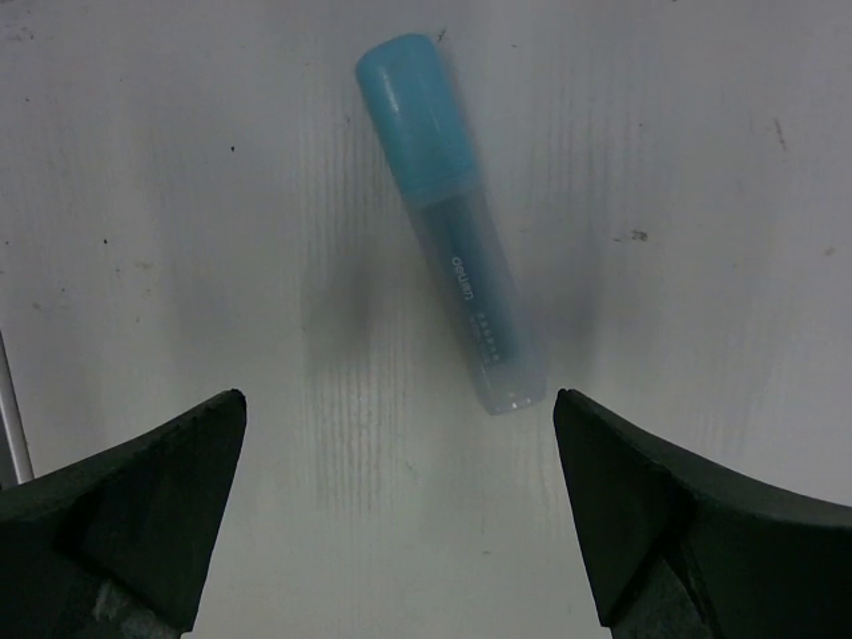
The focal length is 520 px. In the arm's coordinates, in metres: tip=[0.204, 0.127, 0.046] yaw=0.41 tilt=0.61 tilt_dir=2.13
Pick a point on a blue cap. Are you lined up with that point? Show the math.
Blue cap: pixel (413, 107)
Where the gripper would land if lowered straight down: (420, 368)
Error right in the image ≈ 0.000 m
Error up in the image ≈ 0.084 m
Image right, in the arm's axes = (cos(yaw), sin(yaw)) = (cos(0.41), sin(0.41)) = (0.917, 0.399)
Image up, in the arm's axes = (-sin(yaw), cos(yaw)) = (-0.399, 0.917)
Move = error right × image right + error up × image up = 0.000 × (0.917, 0.399) + 0.084 × (-0.399, 0.917) = (-0.034, 0.077) m
Goal = tip + move = (0.204, 0.127) + (-0.034, 0.077) = (0.170, 0.204) m
Distance to move = √((-0.034)² + 0.077²) = 0.084 m
Lined up (within 0.02 m)? 0.084 ≥ 0.02, so no
